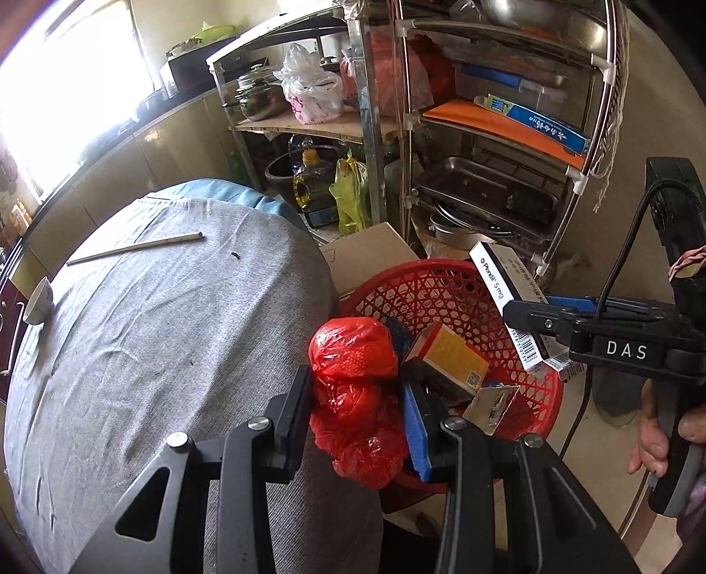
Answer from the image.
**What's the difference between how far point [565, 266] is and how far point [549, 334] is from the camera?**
~49.2 centimetres

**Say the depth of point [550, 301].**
~17.4 centimetres

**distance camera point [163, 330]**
~22.5 centimetres

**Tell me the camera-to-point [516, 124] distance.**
~34.1 centimetres

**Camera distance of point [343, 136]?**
~47.7 centimetres

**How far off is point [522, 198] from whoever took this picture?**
~46.2 centimetres

